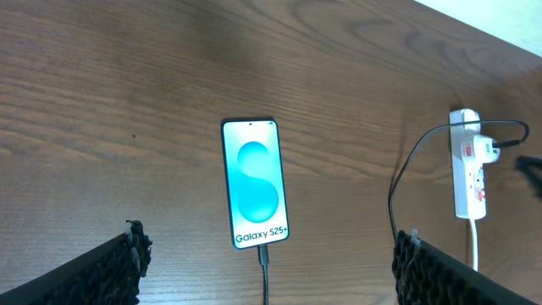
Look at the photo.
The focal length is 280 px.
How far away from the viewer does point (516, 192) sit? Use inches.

About 23.6in from the camera.

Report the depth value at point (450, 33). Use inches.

The camera is 22.2in from point (450, 33).

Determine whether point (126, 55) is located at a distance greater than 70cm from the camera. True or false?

false

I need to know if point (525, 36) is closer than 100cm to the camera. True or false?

true

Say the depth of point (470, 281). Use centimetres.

Approximately 6.5cm.

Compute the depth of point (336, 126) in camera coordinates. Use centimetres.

The camera is 41.8cm from point (336, 126).

